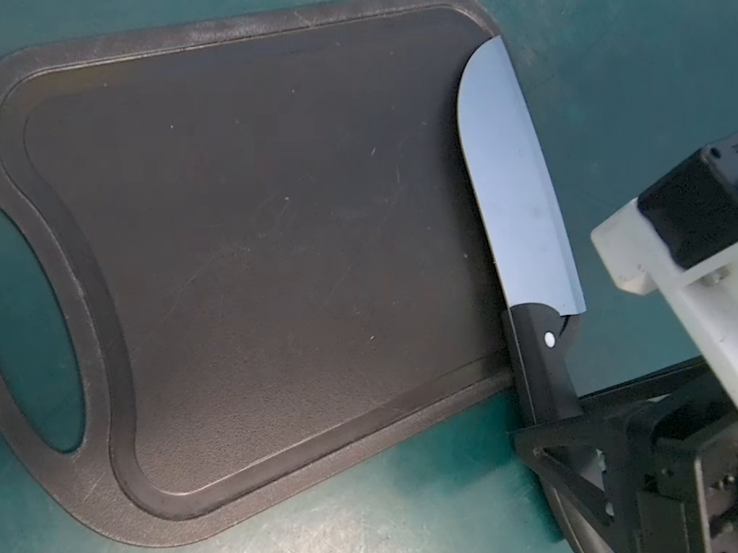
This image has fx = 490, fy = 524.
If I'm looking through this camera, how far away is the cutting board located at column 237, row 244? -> 216 millimeters.
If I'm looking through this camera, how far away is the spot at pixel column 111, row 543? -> 164 millimeters.
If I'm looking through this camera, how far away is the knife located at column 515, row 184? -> 298 millimeters.
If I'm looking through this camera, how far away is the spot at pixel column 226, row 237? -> 214 millimeters.
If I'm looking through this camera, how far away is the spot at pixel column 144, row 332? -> 186 millimeters.
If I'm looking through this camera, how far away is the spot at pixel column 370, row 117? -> 266 millimeters.
